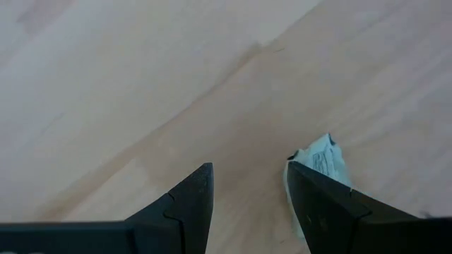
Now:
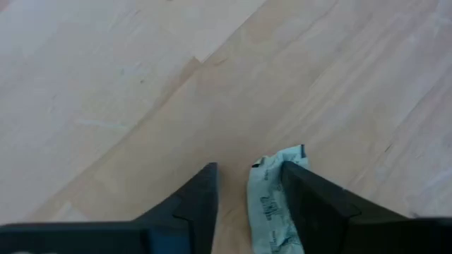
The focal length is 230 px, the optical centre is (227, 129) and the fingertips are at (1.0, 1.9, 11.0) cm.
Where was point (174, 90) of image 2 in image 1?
[232, 73]
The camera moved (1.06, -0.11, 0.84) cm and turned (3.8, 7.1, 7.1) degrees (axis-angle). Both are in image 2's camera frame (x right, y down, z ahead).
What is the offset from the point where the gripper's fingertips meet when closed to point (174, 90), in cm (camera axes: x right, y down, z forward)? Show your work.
Match in image 1: (232, 73)
Lens distortion: small
Without the rotation = (232, 73) rotated by (-3.8, -7.1, -7.1) degrees = (198, 90)
Parallax in x = 198 − 174 = 24 px
Pixels from centre = 198 − 227 = -29 px
Depth = (focal length × move right − pixels from centre × move ahead) / parallax = (230 × 1.06 − (-29) × 0.84) / 24 = (243.8 − (-24.36)) / 24 = 268.16 / 24 = 11.2 cm
Right of the camera = (x − centre x) × depth / focal length = (174 − 227) × 11.2 / 230 = -2.6 cm
Down from the camera = (y − centre y) × depth / focal length = (90 − 129) × 11.2 / 230 = -1.9 cm
From the fingertips = (right, down, depth) − fingertips = (-2.6, -1.9, 11.2) − (1.0, 1.9, 11.0) = (-3.6, -3.8, 0.2) cm
If I closed now, would that point be between the fingertips? no
